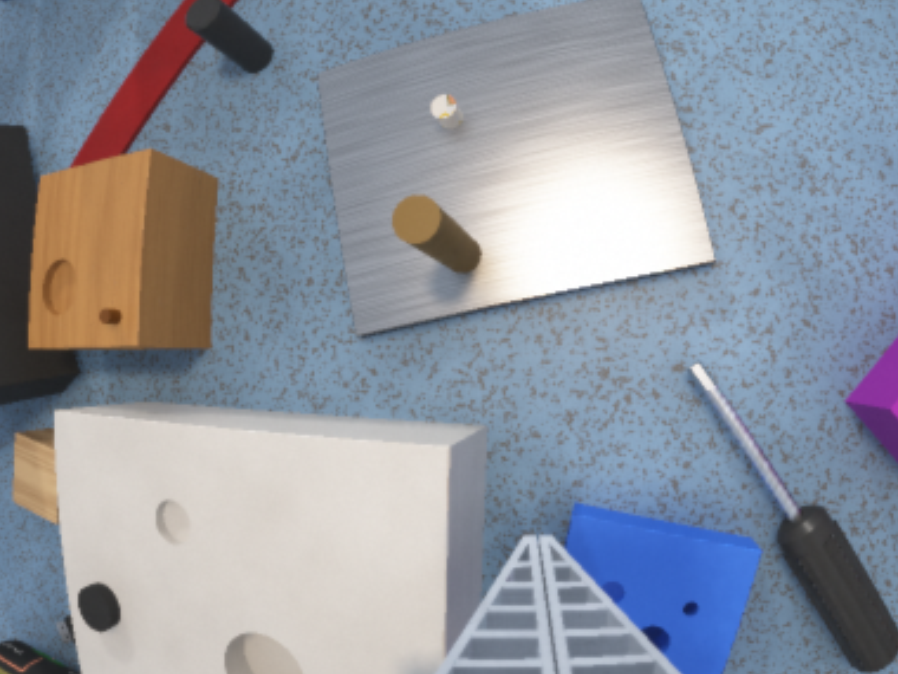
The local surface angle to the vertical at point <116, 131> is 89 degrees.
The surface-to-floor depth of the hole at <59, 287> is 0.5 cm.
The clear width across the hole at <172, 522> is 1.6 cm.
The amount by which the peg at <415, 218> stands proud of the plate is 5.9 cm.
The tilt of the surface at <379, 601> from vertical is 90 degrees.
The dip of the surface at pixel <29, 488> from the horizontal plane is 0 degrees.
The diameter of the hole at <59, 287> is 2.3 cm.
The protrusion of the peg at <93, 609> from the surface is 0.6 cm.
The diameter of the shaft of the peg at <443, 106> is 0.9 cm.
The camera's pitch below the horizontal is 76 degrees.
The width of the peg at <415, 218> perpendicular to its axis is 1.4 cm.
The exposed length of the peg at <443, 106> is 1.1 cm.
